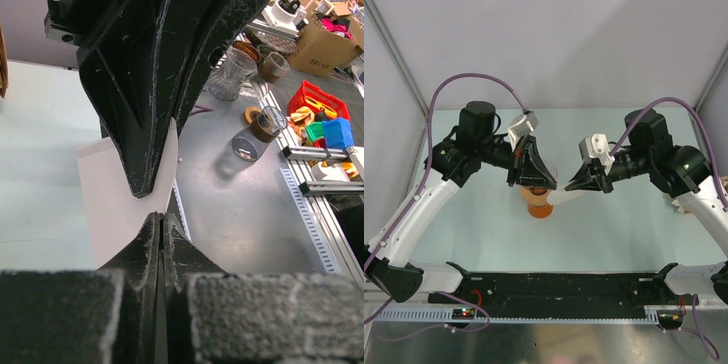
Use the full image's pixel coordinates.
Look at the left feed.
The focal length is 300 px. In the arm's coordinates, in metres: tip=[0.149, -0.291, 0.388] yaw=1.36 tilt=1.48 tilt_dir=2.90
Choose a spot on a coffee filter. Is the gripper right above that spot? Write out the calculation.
Coffee filter: at (110, 204)
Where the gripper would land: (77, 328)
Offset right in the image: about -0.019 m (as if seen from straight overhead; perspective puts the point's pixel right of the landing spot)
Offset up in the image: about 0.032 m
Image right, in the arm's axes = (cos(yaw), sin(yaw)) = (cos(1.36), sin(1.36)) = (0.209, 0.978)
Image up, in the arm's axes = (-sin(yaw), cos(yaw)) = (-0.978, 0.209)
Move = offset right * image right + offset up * image up = -0.019 * (0.209, 0.978) + 0.032 * (-0.978, 0.209) = (-0.035, -0.012) m
New position = tip + move = (0.149, -0.291) + (-0.035, -0.012) = (0.114, -0.303) m
Length of the move = sqrt((-0.035)^2 + (-0.012)^2) = 0.037 m
Lined up (within 0.02 m)? 0.037 >= 0.02, so no
